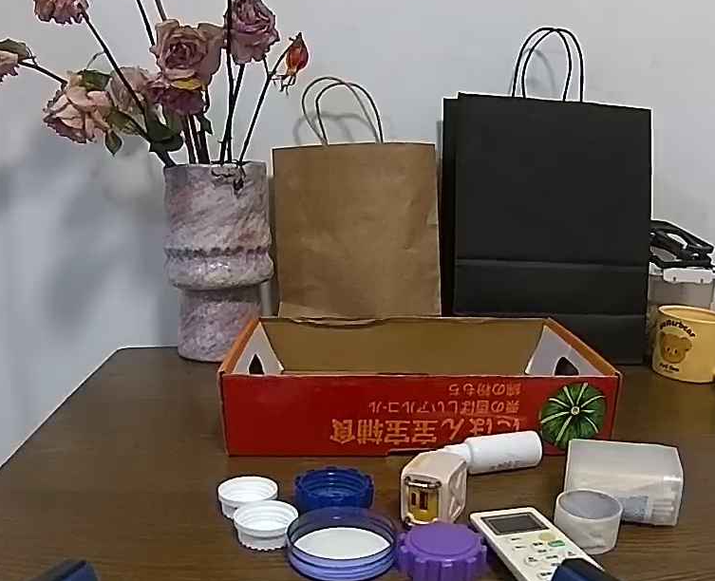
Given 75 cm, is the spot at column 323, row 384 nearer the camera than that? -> yes
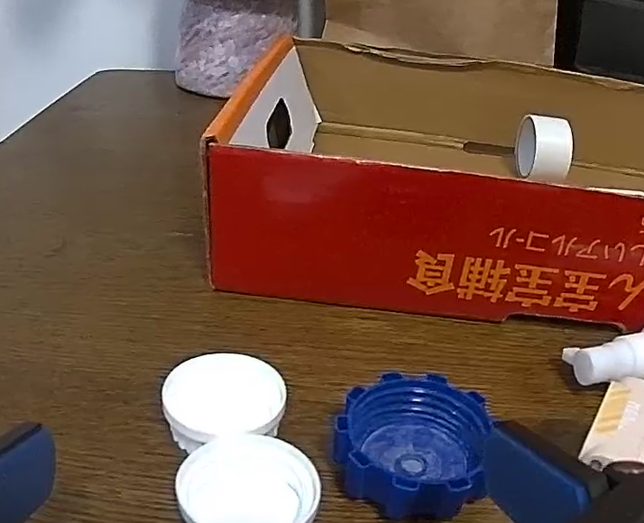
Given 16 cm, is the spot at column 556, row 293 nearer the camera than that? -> no
